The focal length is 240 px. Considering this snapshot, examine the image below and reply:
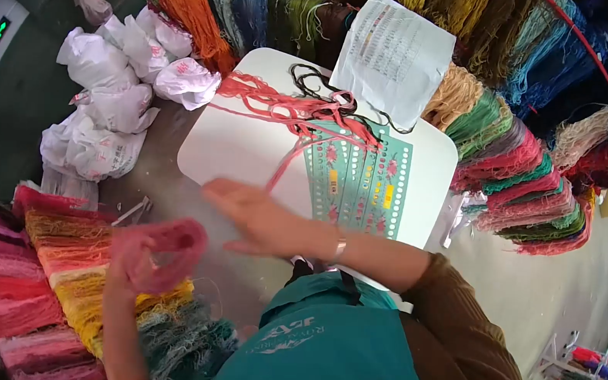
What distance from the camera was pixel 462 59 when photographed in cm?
41.5

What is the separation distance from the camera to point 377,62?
16.42 inches

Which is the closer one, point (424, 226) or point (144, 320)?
point (424, 226)

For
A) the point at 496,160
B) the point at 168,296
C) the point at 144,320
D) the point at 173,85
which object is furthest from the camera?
the point at 173,85

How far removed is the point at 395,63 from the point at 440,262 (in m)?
0.372

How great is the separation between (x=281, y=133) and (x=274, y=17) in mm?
312

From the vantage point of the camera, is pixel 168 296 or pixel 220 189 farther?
pixel 168 296

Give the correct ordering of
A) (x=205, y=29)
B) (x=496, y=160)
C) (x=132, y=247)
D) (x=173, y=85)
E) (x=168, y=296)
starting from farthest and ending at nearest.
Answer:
(x=173, y=85), (x=168, y=296), (x=205, y=29), (x=496, y=160), (x=132, y=247)

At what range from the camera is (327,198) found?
469 millimetres

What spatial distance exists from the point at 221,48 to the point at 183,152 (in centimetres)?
48.2

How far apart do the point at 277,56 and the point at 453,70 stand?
0.410 meters

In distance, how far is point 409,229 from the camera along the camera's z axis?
45.8 centimetres

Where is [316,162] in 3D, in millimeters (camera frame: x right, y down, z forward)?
(24, -56, 479)

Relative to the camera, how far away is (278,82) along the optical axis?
1.691 ft

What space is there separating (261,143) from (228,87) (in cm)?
18.3

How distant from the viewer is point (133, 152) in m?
1.435

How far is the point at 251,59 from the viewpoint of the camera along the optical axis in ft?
1.753

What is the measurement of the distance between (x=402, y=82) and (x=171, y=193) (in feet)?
4.998

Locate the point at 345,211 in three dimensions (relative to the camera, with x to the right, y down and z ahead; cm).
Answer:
(8.2, 4.2, 46.2)

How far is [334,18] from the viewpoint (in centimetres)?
40.0

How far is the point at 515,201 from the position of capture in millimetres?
494

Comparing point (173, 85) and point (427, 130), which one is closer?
point (427, 130)

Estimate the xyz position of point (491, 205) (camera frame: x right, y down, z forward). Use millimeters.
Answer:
(612, 48, 591)
